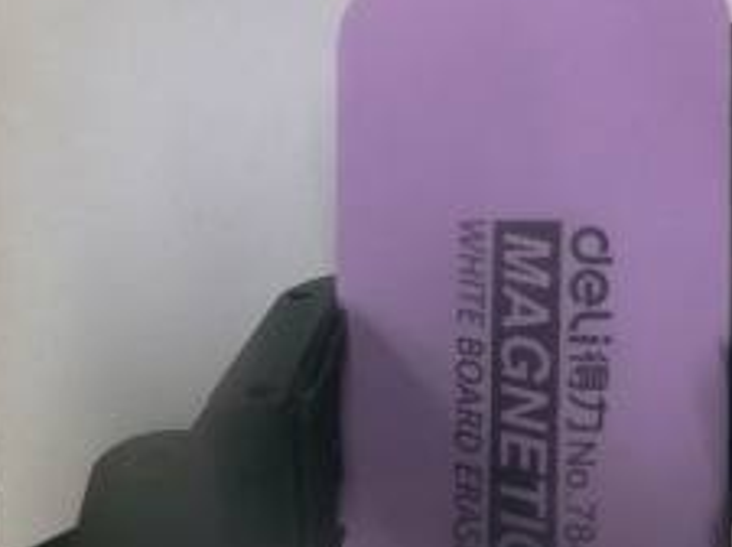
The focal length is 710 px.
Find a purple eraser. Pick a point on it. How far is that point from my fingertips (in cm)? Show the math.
Where the fingertips would meet: pixel (516, 323), depth ≈ 11.2 cm
Purple eraser: pixel (535, 79), depth ≈ 8.4 cm
Forward = object depth − fingertip depth = 8.4 − 11.2 = -2.8 cm
Right of the fingertips ≈ 0.0 cm
Down from the fingertips ≈ -3.1 cm
Distance = √(forward² + right² + down²) = √((-2.8)² + 0.0² + (-3.1)²) = 4.2 cm
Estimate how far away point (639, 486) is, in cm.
8.0
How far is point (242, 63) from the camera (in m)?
0.17
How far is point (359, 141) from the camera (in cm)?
8.8
